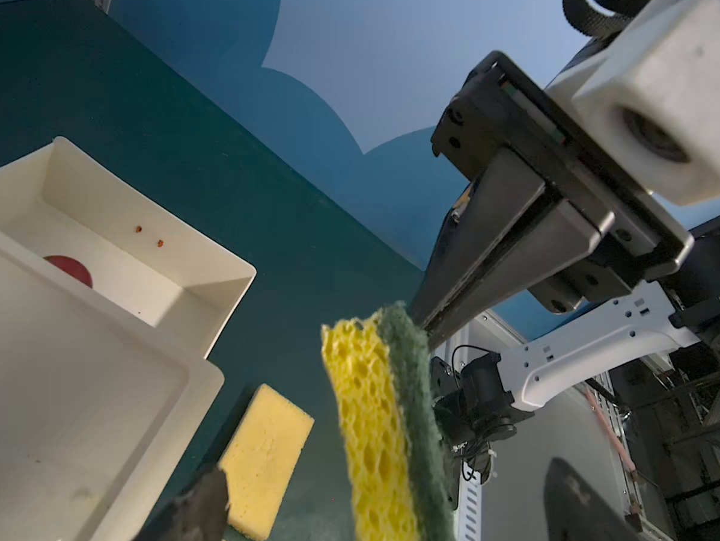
Moving straight along its axis, the tool tip reaches the level of the yellow sponge at (x=258, y=462) after nineteen centimetres.
Compared with the fingertips, the yellow sponge at (x=258, y=462) sits off to the side by twelve centimetres to the left.
